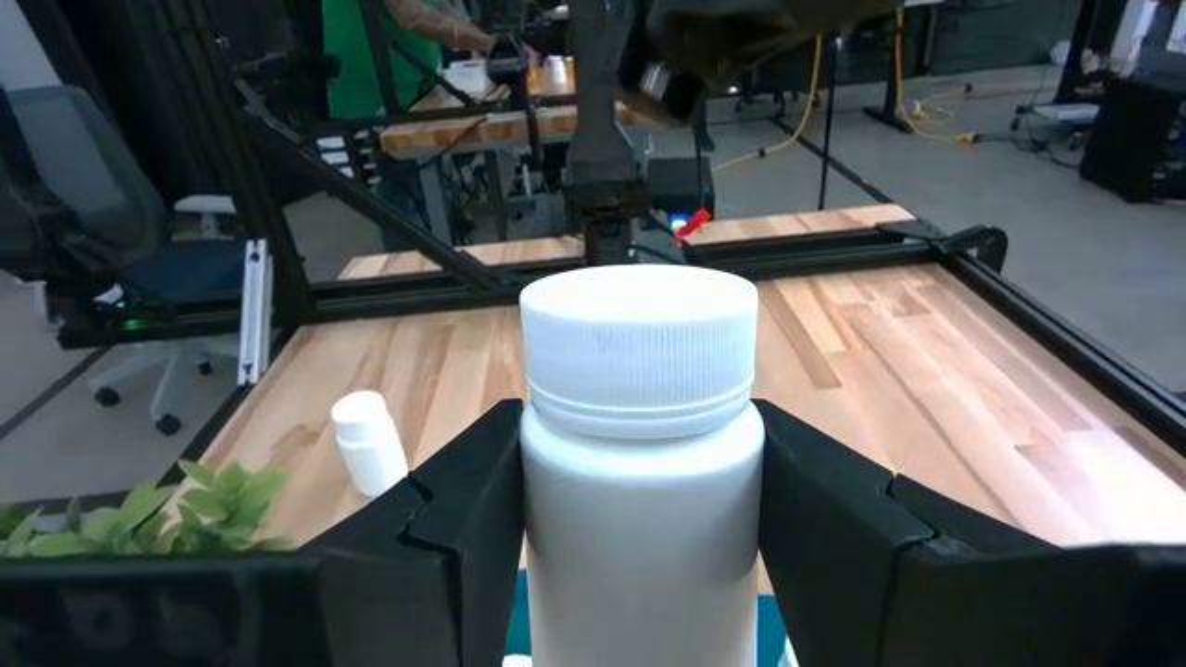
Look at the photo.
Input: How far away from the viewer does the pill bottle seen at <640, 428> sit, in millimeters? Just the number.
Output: 84
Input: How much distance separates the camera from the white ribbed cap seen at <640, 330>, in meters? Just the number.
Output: 0.081
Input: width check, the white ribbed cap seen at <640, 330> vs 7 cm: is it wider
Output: No
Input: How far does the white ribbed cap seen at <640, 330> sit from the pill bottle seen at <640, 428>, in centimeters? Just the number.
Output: 1.4
